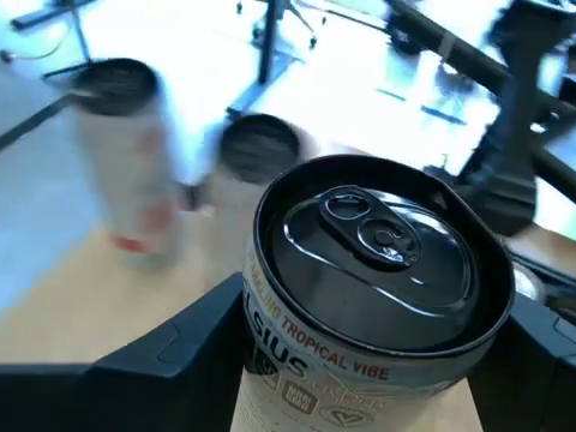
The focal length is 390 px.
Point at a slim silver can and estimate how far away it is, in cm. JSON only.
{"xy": [378, 312], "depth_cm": 7.3}
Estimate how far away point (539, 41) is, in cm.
50.3
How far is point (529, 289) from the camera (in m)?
0.407
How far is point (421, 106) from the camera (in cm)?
244.8
